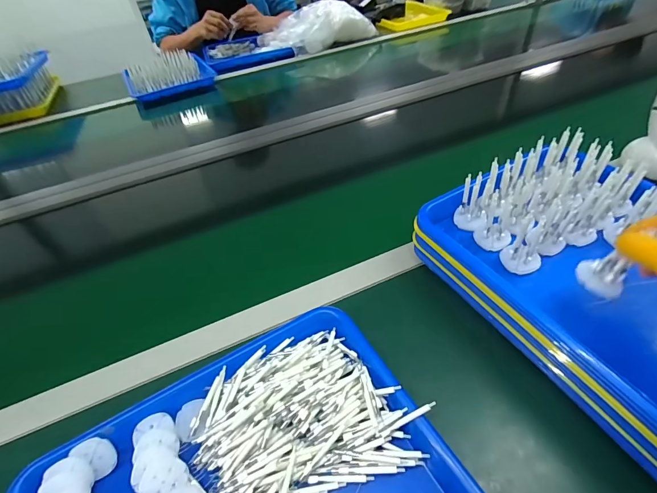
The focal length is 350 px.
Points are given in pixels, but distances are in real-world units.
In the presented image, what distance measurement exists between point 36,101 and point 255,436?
126.8 centimetres

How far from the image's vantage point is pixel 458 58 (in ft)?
4.287

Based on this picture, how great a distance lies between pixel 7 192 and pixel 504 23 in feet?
5.822

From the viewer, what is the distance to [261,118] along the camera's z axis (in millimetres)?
1541

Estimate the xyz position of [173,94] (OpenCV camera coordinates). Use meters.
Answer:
(-0.460, -0.451, 1.027)

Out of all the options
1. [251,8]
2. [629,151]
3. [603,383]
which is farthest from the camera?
[251,8]

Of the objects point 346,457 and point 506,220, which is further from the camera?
point 506,220

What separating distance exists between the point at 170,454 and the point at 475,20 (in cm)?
149.5

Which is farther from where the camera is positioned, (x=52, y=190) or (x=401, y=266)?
(x=52, y=190)

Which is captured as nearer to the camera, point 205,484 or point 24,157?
point 205,484

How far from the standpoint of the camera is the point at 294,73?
1173 mm

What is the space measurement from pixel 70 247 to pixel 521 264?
174.2 cm

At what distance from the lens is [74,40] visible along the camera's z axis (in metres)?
1.464

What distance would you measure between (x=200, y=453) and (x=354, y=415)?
13.9 cm

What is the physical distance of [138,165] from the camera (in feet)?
5.450

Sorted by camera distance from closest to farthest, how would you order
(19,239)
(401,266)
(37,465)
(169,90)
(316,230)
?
(37,465)
(401,266)
(316,230)
(169,90)
(19,239)

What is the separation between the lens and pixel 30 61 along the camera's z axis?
1.065m

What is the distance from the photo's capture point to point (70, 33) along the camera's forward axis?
1447mm

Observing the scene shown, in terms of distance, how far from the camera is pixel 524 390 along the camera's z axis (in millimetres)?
342

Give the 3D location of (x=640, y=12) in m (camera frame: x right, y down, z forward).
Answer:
(1.401, -1.049, 1.550)

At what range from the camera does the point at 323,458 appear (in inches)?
11.40

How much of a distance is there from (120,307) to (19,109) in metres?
0.694

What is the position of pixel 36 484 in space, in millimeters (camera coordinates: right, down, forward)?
(-245, 200, 290)
